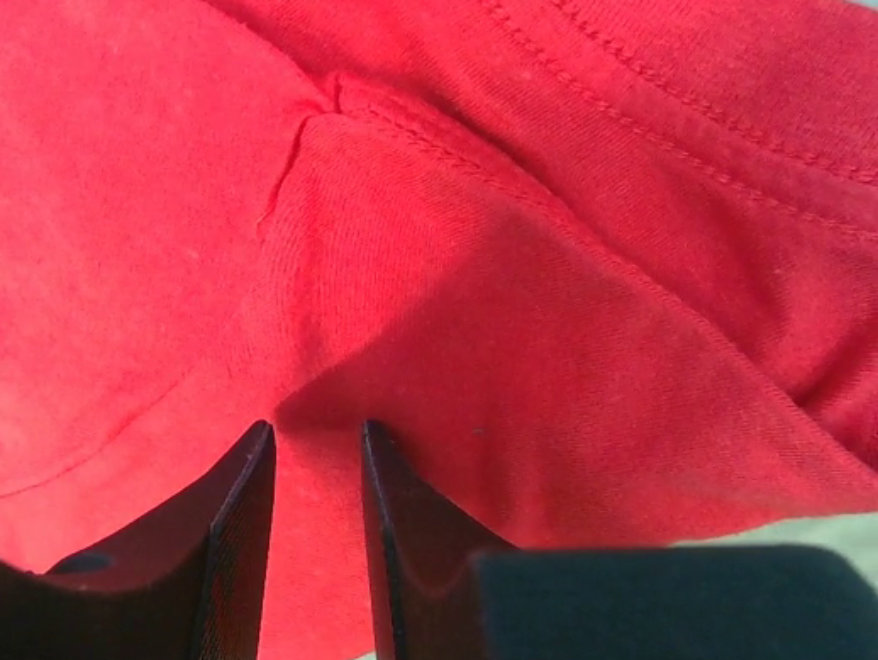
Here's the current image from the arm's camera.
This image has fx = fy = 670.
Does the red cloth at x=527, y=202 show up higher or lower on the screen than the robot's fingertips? higher
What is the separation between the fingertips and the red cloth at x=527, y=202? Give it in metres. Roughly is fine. 0.07
